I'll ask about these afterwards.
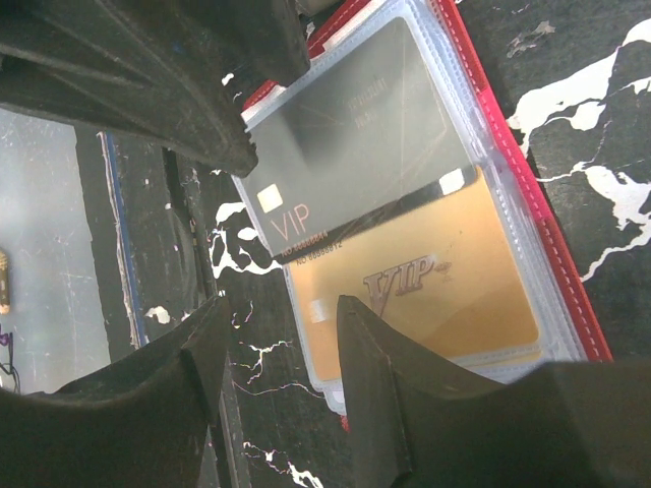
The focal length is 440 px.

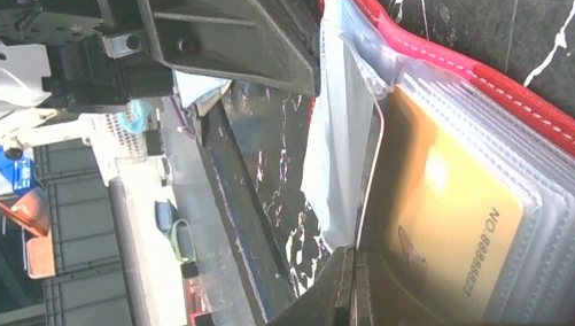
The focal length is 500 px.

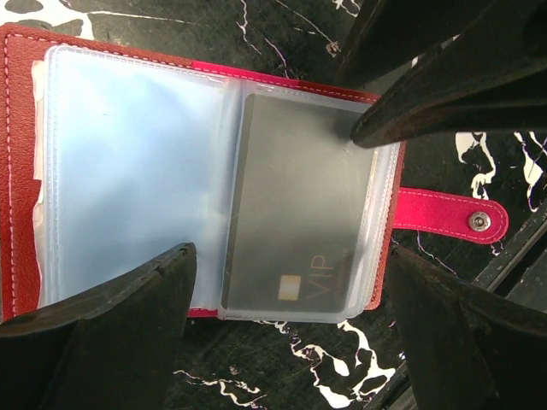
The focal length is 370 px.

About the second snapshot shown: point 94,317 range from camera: 240.3 cm
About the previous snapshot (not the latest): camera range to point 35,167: 292.8 cm
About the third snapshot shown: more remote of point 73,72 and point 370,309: Point 370,309
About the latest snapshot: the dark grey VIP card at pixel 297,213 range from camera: 14.8 cm
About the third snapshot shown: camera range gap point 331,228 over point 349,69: 2.6 cm
